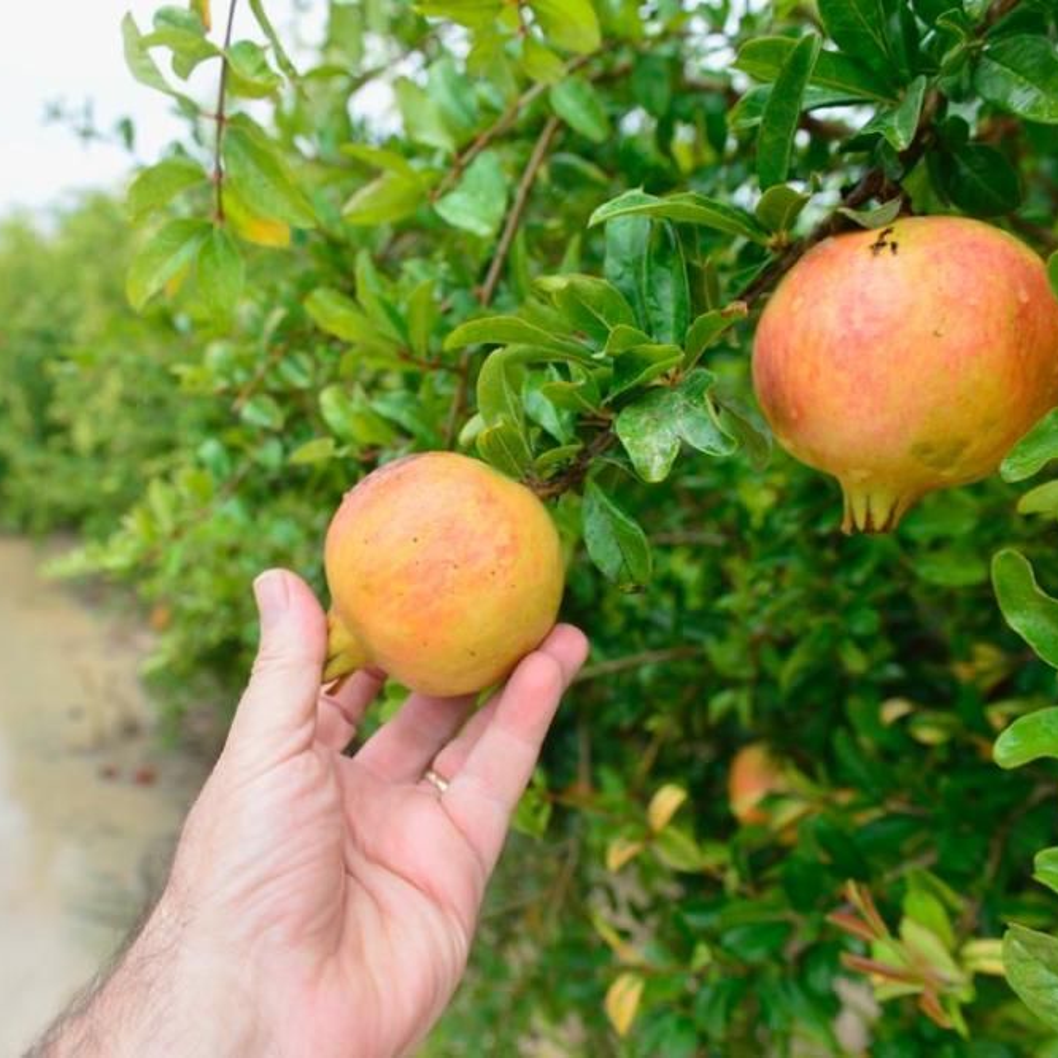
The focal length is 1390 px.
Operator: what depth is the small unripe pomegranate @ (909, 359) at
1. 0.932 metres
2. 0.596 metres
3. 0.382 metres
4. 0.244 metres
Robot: 3.
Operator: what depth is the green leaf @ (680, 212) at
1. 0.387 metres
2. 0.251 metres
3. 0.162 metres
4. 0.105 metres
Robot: 1.
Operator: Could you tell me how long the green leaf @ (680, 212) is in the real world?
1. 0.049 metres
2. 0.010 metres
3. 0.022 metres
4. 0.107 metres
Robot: 1.
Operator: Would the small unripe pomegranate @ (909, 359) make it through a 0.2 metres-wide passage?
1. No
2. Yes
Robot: 2.
